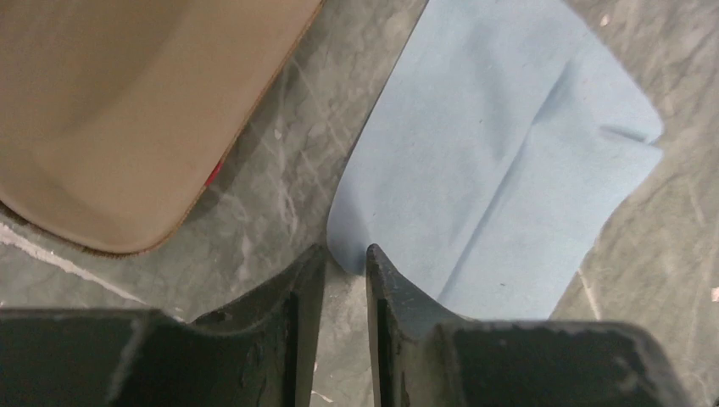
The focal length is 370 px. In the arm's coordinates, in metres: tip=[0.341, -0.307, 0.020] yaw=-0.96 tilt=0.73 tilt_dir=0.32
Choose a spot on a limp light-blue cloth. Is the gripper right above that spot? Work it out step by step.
Limp light-blue cloth: at (505, 152)
Where the gripper would land: (341, 245)
Error right in the picture ≈ 0.074 m
Error up in the picture ≈ 0.039 m
Picture right, in the arm's axes = (cos(yaw), sin(yaw)) = (cos(-0.96), sin(-0.96)) = (0.574, -0.819)
Picture up, in the arm's axes = (-sin(yaw), cos(yaw)) = (0.819, 0.574)
Move = error right × picture right + error up × picture up = 0.074 × (0.574, -0.819) + 0.039 × (0.819, 0.574) = (0.074, -0.038) m
Target = tip + move = (0.341, -0.307) + (0.074, -0.038) = (0.415, -0.345) m
Length of the move = √(0.074² + (-0.038)²) = 0.083 m
Lined up (within 0.02 m)? 0.083 ≥ 0.02, so no
